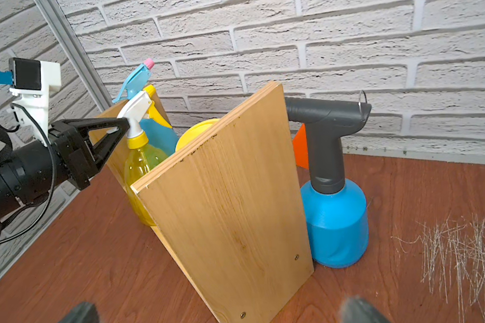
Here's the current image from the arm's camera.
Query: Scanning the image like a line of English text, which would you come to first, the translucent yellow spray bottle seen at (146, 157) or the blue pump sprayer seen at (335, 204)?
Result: the translucent yellow spray bottle
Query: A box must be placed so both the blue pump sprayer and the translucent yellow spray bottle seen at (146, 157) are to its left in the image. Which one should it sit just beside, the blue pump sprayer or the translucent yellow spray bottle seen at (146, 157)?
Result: the blue pump sprayer
